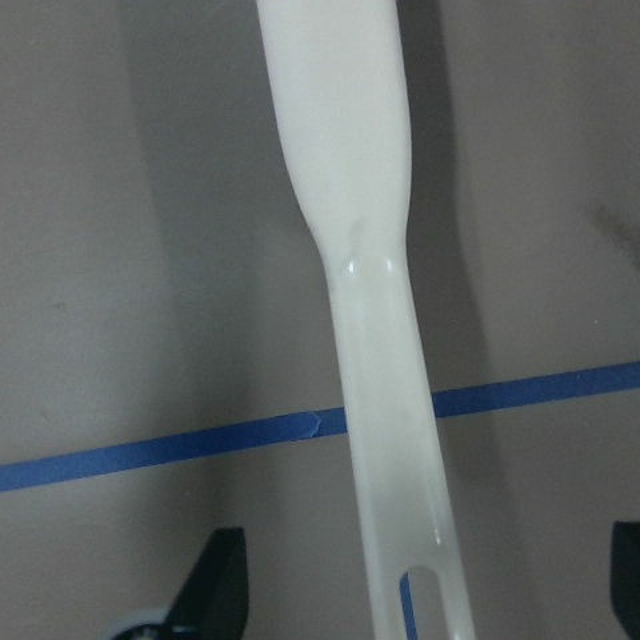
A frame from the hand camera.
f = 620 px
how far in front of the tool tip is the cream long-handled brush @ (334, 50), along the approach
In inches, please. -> 0.9 inches.
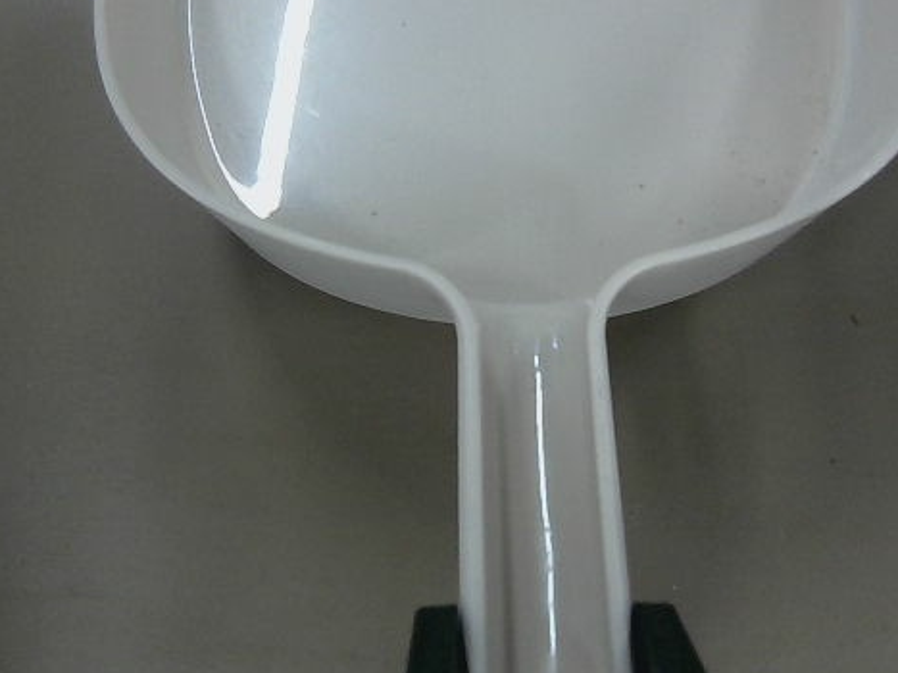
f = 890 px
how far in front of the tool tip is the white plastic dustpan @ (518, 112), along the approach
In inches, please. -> 4.7 inches.
